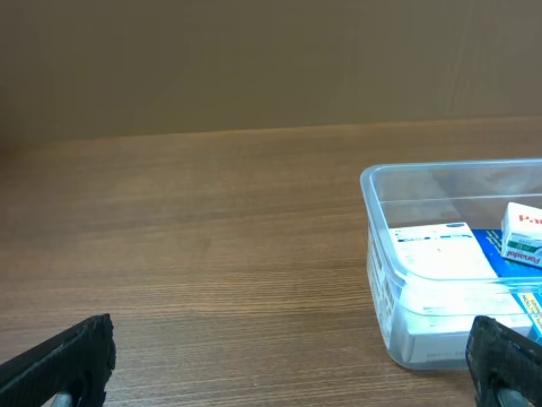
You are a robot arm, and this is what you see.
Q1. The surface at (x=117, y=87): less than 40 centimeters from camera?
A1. no

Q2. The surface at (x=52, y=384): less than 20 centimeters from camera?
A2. yes

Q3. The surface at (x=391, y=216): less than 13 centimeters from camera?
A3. no

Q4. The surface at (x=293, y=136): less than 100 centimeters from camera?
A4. yes

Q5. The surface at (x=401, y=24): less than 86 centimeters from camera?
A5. yes

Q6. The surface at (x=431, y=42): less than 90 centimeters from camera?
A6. yes

